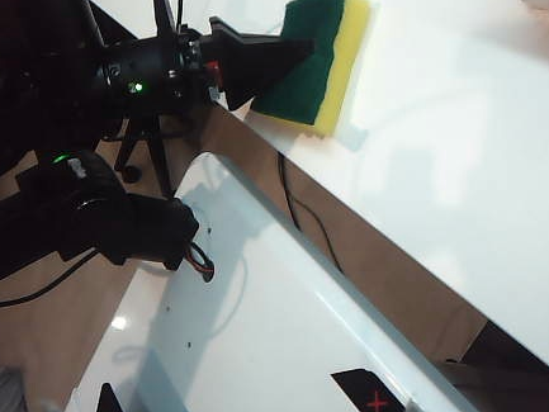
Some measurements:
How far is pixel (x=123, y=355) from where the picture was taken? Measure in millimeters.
Looks like 626 mm.
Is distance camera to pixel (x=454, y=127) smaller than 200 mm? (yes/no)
No.
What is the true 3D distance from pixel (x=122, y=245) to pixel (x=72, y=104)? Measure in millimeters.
Best guess: 140 mm.
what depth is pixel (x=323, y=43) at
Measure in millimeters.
Maybe 443 mm.
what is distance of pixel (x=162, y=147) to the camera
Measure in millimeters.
The camera is 2160 mm from pixel (x=162, y=147).
